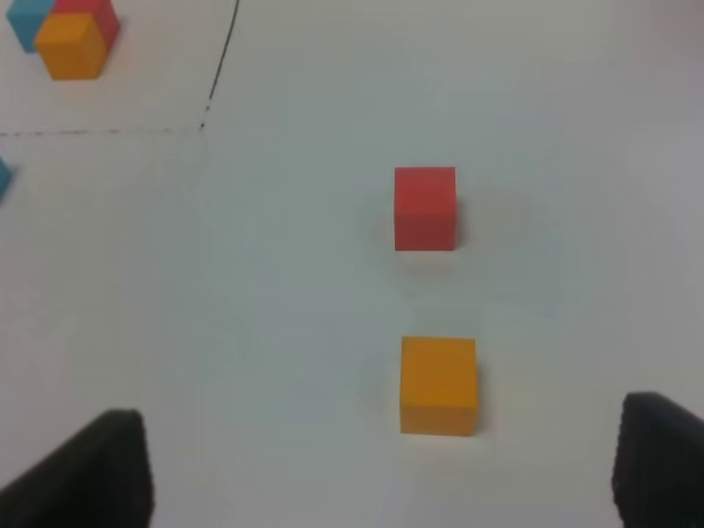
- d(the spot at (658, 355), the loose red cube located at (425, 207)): 16.1 cm.
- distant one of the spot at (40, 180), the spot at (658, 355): The spot at (40, 180).
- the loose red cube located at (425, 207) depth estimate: 41.7 cm.
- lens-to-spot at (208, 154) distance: 51.9 cm.
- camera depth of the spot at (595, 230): 44.8 cm.
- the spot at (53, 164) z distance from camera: 52.3 cm.
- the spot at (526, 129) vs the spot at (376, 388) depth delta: 12.8 cm.
